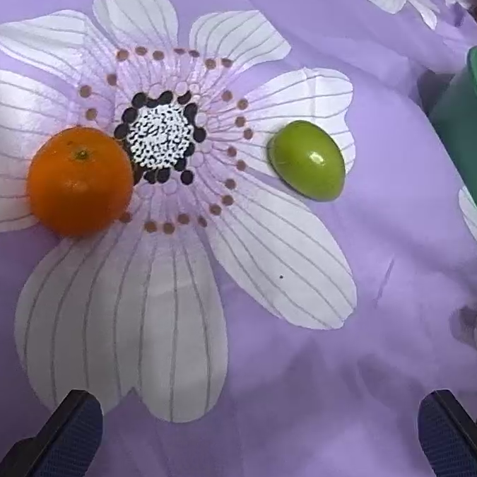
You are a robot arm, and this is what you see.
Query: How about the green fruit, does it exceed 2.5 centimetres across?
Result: yes
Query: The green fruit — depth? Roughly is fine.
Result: About 21 centimetres.
